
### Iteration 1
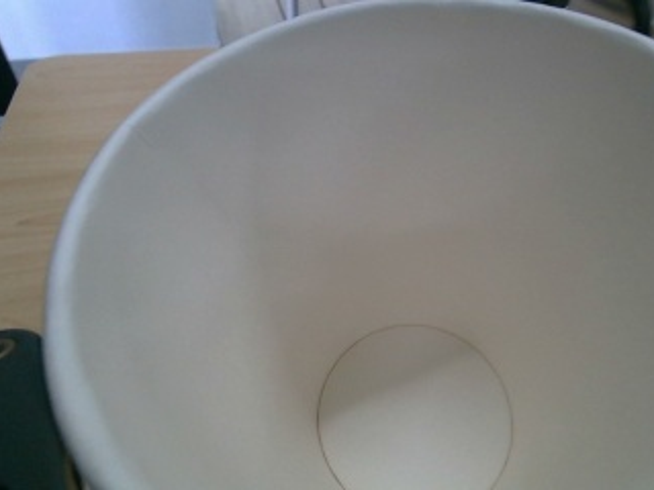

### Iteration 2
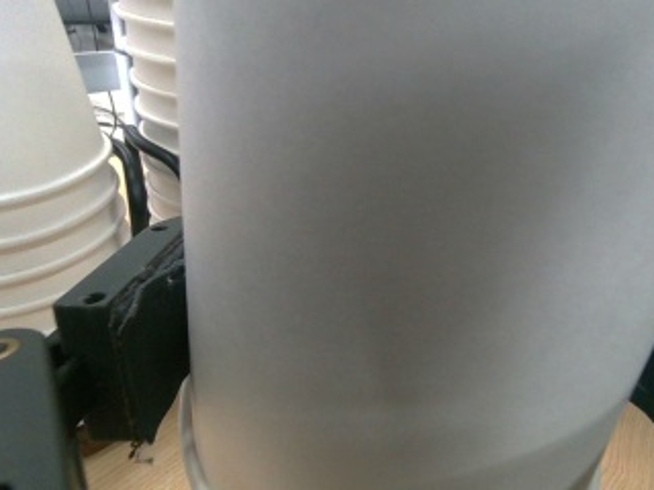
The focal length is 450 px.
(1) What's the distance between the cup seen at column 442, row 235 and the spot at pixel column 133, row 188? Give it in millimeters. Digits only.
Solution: 177
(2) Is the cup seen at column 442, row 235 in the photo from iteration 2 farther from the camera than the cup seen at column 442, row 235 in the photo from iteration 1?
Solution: No
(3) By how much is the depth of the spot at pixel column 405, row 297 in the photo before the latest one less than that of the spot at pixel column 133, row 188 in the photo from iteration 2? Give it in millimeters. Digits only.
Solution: 34
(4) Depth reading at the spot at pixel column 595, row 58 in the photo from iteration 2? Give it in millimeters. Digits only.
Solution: 40
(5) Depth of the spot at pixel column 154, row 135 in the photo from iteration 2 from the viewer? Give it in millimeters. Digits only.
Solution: 217
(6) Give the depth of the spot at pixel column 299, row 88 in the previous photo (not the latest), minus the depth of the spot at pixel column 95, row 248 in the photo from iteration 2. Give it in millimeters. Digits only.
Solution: -90
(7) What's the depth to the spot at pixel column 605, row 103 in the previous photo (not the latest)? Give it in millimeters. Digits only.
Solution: 87
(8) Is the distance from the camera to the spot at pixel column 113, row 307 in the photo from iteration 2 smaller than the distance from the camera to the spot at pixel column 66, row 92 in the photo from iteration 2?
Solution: Yes
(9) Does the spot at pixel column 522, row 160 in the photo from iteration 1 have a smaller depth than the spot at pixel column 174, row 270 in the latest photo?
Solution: No
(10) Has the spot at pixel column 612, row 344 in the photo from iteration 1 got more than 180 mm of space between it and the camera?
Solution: No
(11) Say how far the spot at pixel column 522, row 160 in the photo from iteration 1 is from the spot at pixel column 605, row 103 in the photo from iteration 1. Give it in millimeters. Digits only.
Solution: 25
